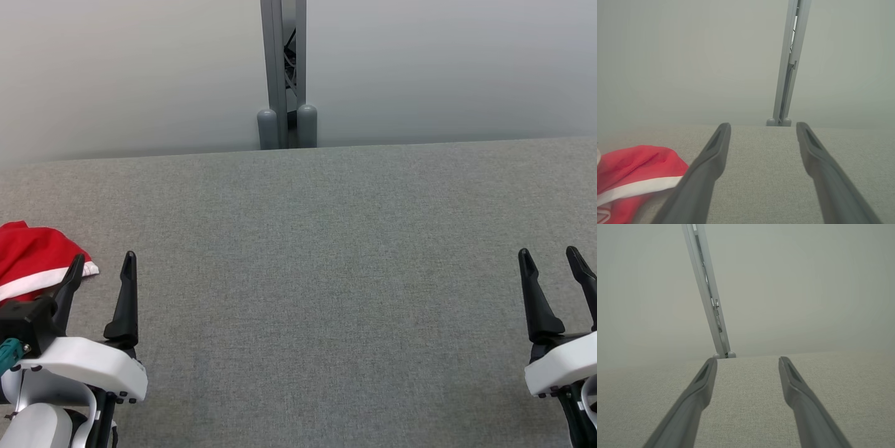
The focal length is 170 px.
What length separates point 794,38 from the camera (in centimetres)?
60.2

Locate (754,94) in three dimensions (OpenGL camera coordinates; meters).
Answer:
(0.037, 0.074, -0.699)

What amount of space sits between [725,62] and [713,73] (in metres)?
0.063

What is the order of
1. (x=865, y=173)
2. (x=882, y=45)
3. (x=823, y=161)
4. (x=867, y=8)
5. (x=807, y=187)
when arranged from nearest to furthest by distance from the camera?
(x=823, y=161) → (x=807, y=187) → (x=865, y=173) → (x=867, y=8) → (x=882, y=45)

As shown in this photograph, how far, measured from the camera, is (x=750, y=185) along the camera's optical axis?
0.277m

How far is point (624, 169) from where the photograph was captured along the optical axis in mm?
252

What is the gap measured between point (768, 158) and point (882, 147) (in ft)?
1.000

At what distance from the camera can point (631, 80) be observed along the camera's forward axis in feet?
2.228

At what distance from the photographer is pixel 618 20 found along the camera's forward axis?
579mm

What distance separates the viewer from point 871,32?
56.6 cm

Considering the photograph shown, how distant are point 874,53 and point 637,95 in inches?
37.86

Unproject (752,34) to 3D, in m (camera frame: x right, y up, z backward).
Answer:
(0.023, 0.274, -0.590)

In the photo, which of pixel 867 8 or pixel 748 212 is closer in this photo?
pixel 748 212

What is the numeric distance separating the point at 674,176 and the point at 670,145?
0.127m

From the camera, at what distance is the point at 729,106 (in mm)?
727

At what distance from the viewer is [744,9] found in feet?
1.816

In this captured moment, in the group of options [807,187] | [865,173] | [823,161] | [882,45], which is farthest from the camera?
[882,45]

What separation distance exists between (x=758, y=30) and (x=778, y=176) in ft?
1.624

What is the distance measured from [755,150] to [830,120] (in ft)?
1.832

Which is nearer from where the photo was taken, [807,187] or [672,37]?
[807,187]

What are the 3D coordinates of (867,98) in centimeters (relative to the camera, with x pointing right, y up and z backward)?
(55.6, 6.5, -69.2)

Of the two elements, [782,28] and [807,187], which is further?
[782,28]

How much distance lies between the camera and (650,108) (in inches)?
29.01
